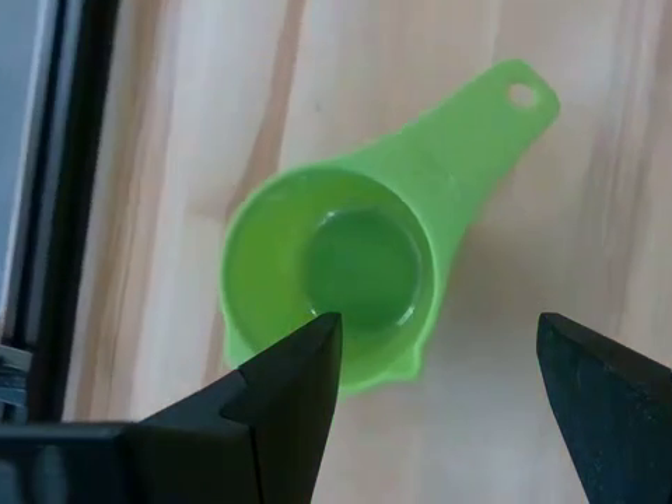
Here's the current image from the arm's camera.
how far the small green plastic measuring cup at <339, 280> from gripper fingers About 9.9 cm
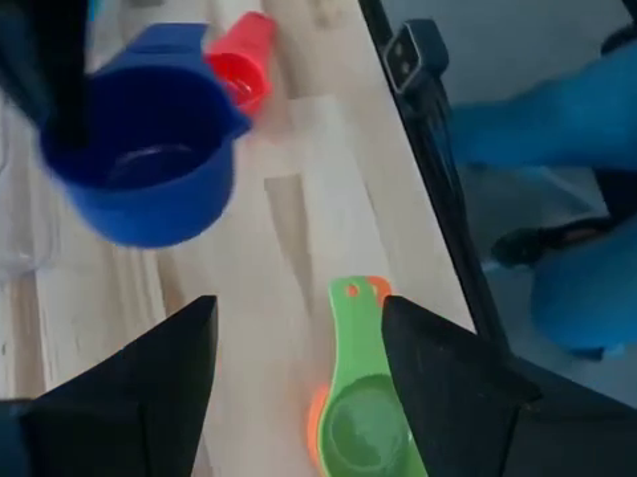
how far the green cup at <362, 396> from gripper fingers About 18.3 cm
